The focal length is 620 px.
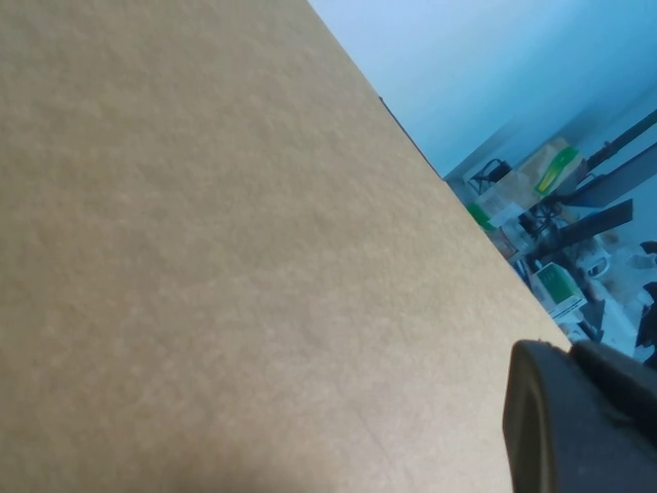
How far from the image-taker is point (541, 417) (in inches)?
3.55

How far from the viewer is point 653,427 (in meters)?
0.084

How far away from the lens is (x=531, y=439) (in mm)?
100

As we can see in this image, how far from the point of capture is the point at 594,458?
75 millimetres

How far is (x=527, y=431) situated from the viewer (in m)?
0.103

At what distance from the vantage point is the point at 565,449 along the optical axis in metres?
0.077

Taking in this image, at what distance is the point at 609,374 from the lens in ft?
0.323
